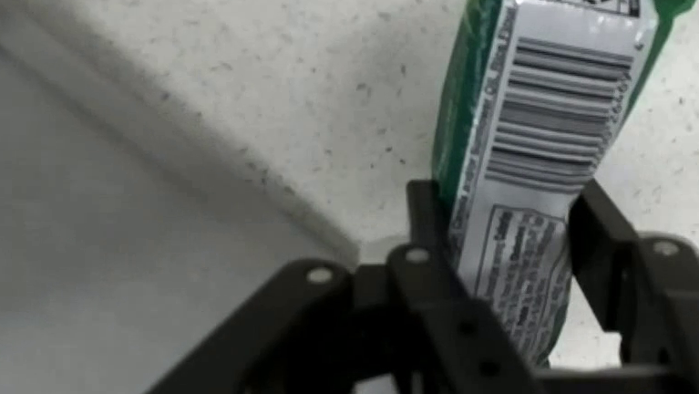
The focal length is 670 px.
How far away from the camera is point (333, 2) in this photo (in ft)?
0.623

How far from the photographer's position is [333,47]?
0.198 m

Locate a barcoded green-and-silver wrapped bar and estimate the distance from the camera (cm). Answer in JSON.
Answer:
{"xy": [549, 127], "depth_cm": 13.1}

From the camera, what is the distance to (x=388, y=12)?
192 millimetres

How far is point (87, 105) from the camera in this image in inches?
7.93

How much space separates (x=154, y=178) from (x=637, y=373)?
0.165 m

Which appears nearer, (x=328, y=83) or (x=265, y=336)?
(x=265, y=336)

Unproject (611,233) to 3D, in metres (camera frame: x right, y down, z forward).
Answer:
(0.052, 0.007, 0.132)

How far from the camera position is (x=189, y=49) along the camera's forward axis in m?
0.197

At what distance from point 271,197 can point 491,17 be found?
0.125 m

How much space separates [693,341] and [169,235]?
0.178m

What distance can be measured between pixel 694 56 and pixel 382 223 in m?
0.118

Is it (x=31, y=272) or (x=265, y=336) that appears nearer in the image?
(x=265, y=336)

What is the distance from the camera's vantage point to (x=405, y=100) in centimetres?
21.0

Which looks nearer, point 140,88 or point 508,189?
point 508,189

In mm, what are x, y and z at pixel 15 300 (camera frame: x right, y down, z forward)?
(-118, 36, 247)

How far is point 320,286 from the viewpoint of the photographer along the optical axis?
118 millimetres

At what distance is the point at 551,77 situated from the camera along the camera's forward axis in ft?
0.408
